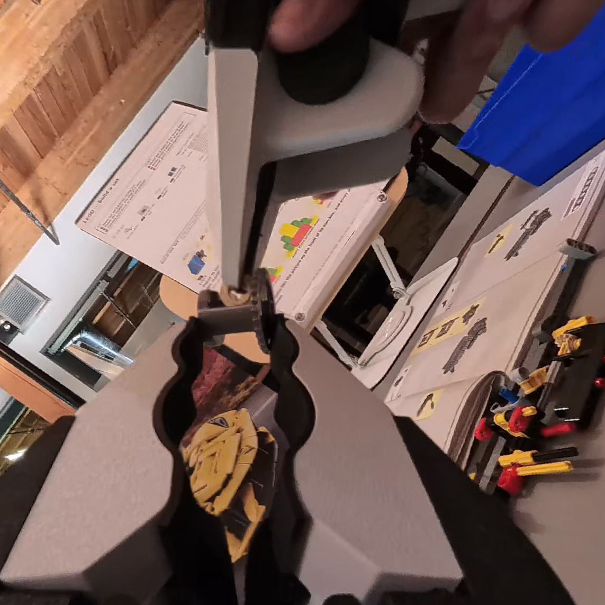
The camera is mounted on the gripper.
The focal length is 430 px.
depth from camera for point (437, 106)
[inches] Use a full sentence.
Looking through the camera, point (437, 106) is about 7.2 inches away.
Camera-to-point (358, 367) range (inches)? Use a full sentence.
Point (358, 367) appears at a camera distance of 26.6 inches.
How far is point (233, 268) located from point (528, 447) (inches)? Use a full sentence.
The distance separating point (233, 268) and point (528, 447) is roughly 7.8 inches.
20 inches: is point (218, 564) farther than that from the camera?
No
